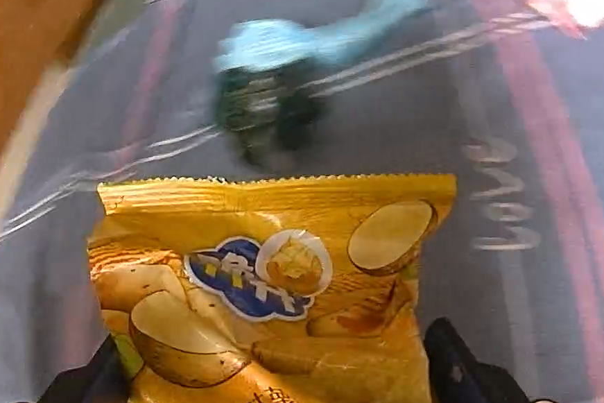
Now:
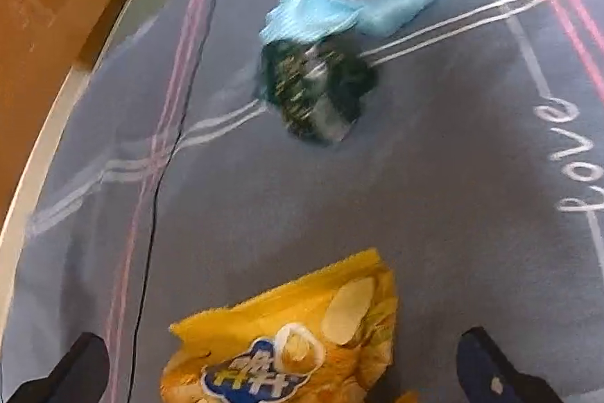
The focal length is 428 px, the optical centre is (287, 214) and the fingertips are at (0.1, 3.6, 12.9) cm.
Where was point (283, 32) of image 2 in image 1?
[238, 61]
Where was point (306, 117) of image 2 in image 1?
[254, 145]
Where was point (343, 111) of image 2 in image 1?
[288, 142]
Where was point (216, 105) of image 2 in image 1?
[177, 123]
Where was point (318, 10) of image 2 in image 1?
[273, 39]
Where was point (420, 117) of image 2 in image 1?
[360, 150]
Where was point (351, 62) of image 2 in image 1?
[299, 95]
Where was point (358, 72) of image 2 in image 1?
[305, 105]
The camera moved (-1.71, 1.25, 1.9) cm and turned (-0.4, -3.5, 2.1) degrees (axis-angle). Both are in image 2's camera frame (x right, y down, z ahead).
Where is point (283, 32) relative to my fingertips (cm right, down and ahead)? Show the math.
In image 1: (238, 61)
Lens distortion: too large to triangulate
Depth ~ 26.7 cm
Right of the camera ~ -0.2 cm
Down from the camera ~ -12.1 cm
From the fingertips = (right, down, depth) - fingertips = (-0.2, -12.1, 26.7) - (0.1, 3.6, 12.9) = (-0.3, -15.7, 13.8) cm
Would closing now pinch that exact spot? no
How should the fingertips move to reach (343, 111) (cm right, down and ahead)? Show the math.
In image 1: (288, 142)
Lens distortion: small
Without the rotation = (288, 142) rotated by (0.4, 3.5, -2.1) degrees = (311, 138)
Shift in x = 311 - 343 = -32 px
Pixels from centre = 311 - 287 = 24 px
Depth = (focal length * move right - pixels from centre * move ahead) / shift = (428 * (-1.71) - 24 * 1.9) / (-32) = (-731.88 - 45.6) / (-32) = -777.48 / (-32) = 24.3 cm
Right of the camera ~ 3.3 cm
Down from the camera ~ -6.0 cm
From the fingertips = (right, down, depth) - fingertips = (3.3, -6.0, 24.3) - (0.1, 3.6, 12.9) = (3.2, -9.6, 11.4) cm
Would closing now pinch that exact spot? no
